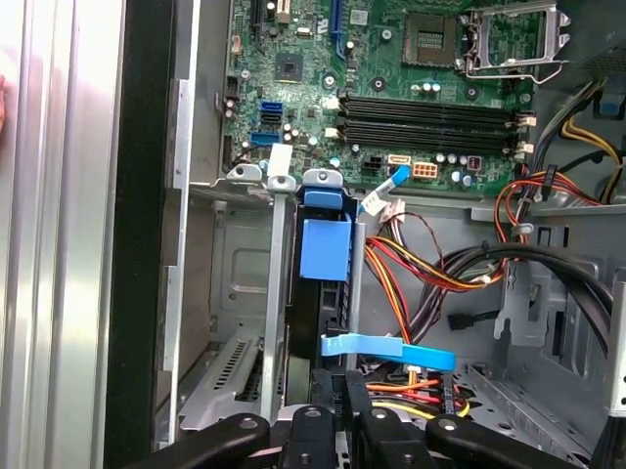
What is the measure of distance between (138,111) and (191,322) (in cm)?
15.4

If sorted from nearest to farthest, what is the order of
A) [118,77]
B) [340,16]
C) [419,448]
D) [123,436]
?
[419,448] < [123,436] < [340,16] < [118,77]

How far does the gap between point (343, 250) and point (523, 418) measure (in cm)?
16.9

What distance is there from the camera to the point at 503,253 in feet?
0.885

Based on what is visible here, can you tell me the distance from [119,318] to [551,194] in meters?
0.284

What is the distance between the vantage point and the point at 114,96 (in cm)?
32.4

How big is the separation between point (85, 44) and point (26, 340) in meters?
0.258

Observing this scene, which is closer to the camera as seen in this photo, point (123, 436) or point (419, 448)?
point (419, 448)

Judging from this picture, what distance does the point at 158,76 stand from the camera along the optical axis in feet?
0.497

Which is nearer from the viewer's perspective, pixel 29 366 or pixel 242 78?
pixel 242 78

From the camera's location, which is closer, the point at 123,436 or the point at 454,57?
the point at 123,436

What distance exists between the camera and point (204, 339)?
304 mm

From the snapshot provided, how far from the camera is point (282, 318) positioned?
0.584 feet

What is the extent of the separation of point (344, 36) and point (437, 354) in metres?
0.257

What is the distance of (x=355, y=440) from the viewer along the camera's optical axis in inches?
4.34

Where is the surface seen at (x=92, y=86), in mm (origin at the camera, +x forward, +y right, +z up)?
(323, -186, 130)

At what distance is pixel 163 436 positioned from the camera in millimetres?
163

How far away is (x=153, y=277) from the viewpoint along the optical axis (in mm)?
155

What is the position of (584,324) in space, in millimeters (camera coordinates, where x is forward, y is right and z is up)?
(299, 212, -67)

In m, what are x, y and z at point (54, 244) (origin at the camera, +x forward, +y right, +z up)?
(0.328, -0.222, -0.004)

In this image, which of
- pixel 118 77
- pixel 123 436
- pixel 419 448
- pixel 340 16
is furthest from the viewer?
pixel 118 77

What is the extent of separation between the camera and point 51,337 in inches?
13.04

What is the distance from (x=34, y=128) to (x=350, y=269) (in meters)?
0.309
